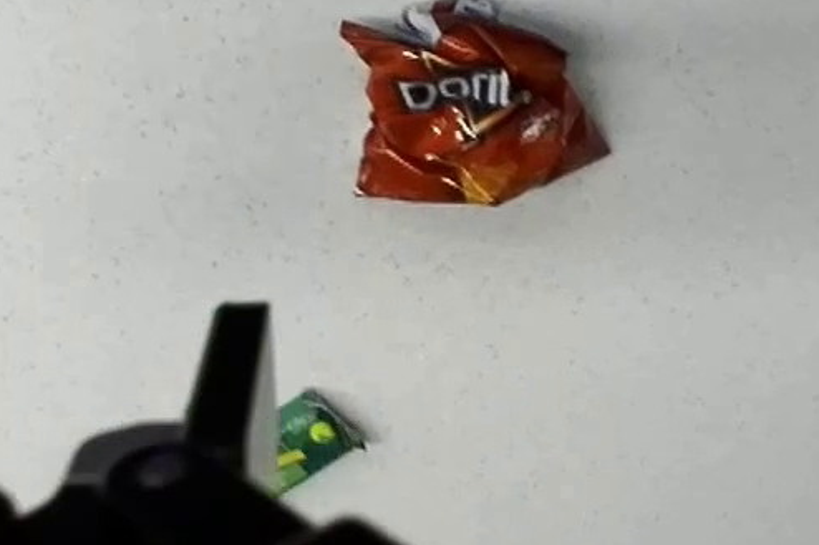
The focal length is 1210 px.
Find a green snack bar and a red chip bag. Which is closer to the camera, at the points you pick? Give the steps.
Green snack bar: at (320, 438), depth ≈ 69.5 cm
Red chip bag: at (483, 131), depth ≈ 58.4 cm
Depths: 58.4 < 69.5
Answer: red chip bag
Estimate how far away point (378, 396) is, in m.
0.709
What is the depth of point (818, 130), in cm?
64.7
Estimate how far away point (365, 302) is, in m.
0.680
